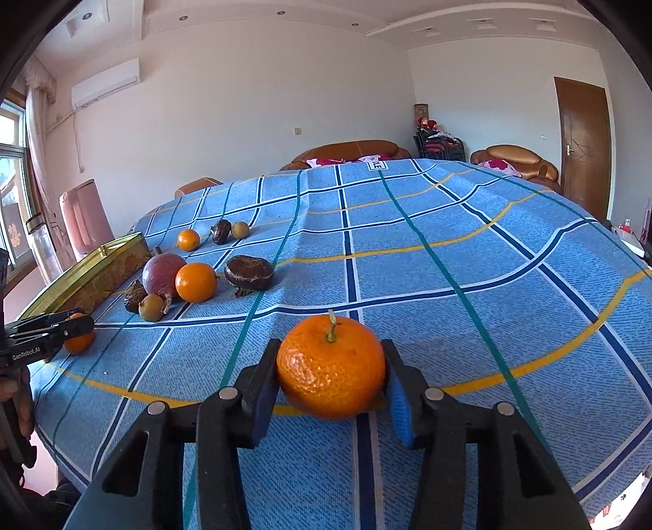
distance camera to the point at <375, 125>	127.1 inches
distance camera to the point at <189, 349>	6.1 inches
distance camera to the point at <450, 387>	4.1 inches
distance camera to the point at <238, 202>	18.1 inches
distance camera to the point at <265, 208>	17.1 inches
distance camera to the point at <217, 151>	88.0 inches
